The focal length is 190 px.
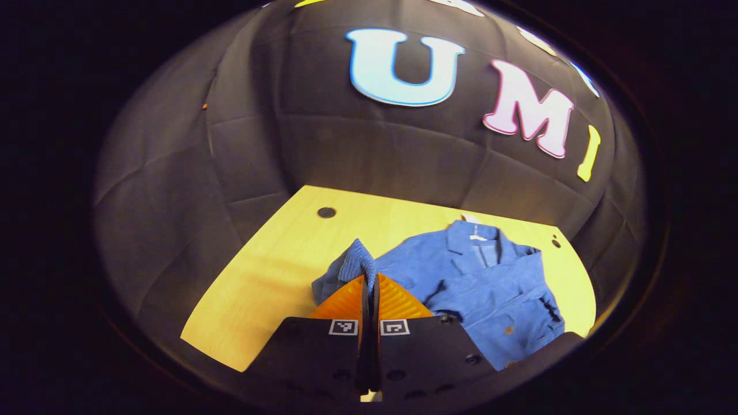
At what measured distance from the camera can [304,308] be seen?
25.9 centimetres

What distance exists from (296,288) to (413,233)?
319mm

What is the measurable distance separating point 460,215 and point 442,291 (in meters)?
0.356

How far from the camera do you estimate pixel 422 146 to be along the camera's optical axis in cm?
48.5

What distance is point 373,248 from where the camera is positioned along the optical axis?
41.1 cm

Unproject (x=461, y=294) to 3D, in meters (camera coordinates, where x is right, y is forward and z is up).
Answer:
(0.171, 0.277, -0.172)

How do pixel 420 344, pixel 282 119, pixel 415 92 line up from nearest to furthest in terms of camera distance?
pixel 420 344 < pixel 415 92 < pixel 282 119

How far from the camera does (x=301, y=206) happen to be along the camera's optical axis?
0.543 m

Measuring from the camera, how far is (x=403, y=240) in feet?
1.444

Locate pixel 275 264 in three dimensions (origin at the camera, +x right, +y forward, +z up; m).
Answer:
(-0.192, 0.337, -0.123)

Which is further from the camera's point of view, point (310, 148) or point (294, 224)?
point (310, 148)

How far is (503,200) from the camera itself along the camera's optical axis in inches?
21.02

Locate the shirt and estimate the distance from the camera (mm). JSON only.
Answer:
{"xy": [490, 288], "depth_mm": 289}

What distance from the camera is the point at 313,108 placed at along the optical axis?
0.451 m

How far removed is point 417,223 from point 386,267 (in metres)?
0.206

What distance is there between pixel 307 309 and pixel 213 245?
0.588m

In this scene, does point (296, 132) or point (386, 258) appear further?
point (296, 132)

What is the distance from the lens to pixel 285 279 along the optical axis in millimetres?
307

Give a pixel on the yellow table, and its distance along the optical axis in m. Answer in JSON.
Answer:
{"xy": [271, 271], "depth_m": 0.318}

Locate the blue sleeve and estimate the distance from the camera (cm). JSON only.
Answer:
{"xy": [356, 260], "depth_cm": 16.3}
